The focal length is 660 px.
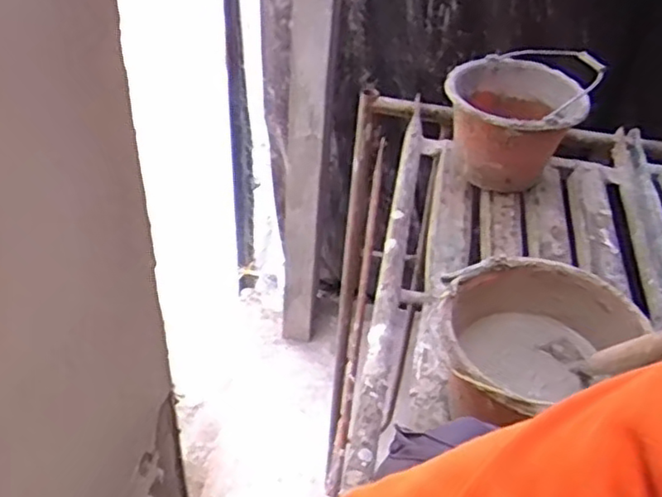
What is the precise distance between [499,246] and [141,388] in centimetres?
70.6

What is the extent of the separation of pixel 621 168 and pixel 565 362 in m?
0.751

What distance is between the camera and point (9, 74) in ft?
1.593

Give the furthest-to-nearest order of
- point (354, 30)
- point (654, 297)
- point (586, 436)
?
point (354, 30) → point (654, 297) → point (586, 436)

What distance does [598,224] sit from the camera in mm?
1307

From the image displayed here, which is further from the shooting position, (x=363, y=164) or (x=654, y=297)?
(x=363, y=164)

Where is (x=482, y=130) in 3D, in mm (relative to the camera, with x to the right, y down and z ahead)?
(294, -228, 1275)

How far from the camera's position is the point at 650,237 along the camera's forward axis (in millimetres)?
1299

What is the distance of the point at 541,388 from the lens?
0.876 m

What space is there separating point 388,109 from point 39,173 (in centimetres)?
120.4

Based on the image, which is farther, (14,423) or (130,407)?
(130,407)

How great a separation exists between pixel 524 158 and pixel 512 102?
0.175 meters

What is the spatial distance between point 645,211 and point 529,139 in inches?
12.54

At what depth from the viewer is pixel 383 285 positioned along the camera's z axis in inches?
45.46

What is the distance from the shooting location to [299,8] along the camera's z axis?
2.374m

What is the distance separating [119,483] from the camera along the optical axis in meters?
0.853

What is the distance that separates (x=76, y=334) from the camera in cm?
66.1

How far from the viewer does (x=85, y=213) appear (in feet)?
2.090

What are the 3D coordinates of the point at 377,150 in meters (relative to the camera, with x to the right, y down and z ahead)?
(0.123, -0.257, 1.735)

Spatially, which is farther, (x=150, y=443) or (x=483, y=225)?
(x=483, y=225)

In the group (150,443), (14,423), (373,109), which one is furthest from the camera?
(373,109)

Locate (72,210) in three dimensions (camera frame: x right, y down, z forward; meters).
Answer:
(-0.234, -0.034, 0.607)

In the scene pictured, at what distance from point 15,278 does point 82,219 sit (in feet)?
0.370
